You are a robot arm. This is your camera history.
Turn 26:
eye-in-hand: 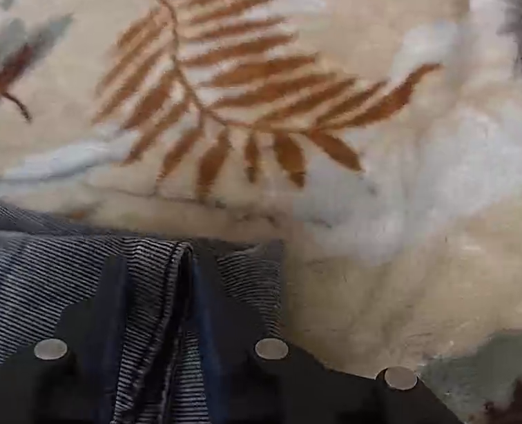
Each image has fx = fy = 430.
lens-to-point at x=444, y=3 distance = 17 centimeters.
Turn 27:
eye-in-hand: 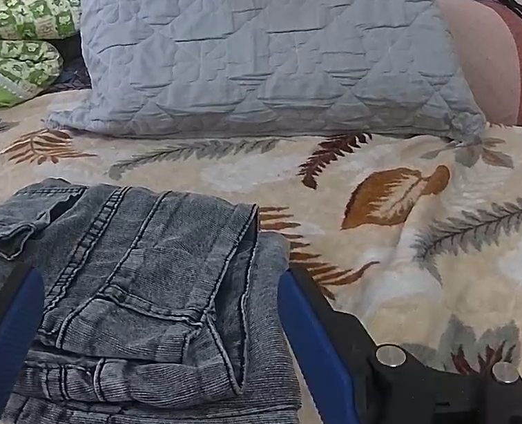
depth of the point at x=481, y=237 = 40 centimeters.
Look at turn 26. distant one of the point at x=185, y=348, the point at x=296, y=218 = The point at x=296, y=218.
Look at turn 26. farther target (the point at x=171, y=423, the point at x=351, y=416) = The point at x=171, y=423.
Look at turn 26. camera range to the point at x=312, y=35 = 19 centimeters.
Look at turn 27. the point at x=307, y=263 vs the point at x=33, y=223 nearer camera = The point at x=33, y=223.
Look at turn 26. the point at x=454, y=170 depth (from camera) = 12 centimeters.
